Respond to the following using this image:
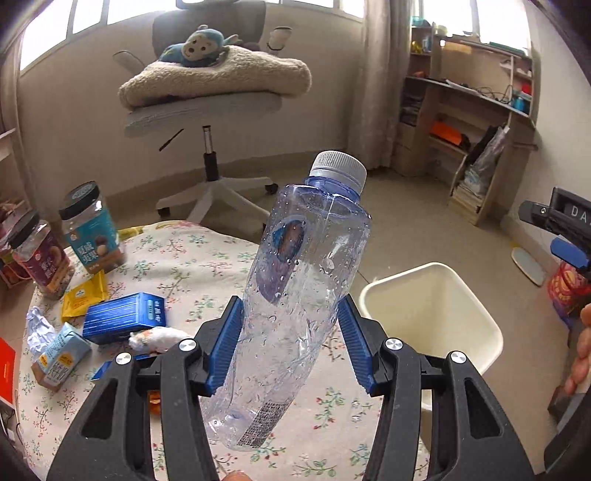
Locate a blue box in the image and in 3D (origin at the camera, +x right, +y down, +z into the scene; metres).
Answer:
(123, 318), at (-0.220, 0.096, 0.228)

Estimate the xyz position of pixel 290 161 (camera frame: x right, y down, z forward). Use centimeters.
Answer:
(-0.6, -52.9, 136.9)

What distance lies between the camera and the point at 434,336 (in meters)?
0.40

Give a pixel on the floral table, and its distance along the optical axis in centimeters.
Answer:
(184, 267), 34.3 centimeters

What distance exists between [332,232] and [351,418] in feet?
0.71

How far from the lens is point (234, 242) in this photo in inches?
18.27

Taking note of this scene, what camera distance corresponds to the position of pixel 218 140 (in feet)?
3.65

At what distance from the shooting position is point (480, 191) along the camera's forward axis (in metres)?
0.91

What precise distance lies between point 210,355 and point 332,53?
1.55 meters

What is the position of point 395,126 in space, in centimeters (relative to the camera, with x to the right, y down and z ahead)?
(65.8, -74.8, 119.0)

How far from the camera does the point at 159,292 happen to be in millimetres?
309

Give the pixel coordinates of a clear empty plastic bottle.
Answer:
(296, 296)

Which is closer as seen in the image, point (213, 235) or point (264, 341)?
point (264, 341)

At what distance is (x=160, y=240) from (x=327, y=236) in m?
0.40

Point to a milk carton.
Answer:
[59, 357]

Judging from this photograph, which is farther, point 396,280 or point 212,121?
point 212,121

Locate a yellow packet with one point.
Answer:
(83, 296)

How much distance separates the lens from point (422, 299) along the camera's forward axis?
39.5cm

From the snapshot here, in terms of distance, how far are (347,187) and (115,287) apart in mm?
399

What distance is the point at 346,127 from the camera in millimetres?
1388

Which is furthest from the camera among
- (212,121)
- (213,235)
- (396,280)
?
(212,121)

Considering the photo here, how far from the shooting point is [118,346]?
0.23 metres

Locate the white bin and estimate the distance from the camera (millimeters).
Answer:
(436, 314), 392 millimeters
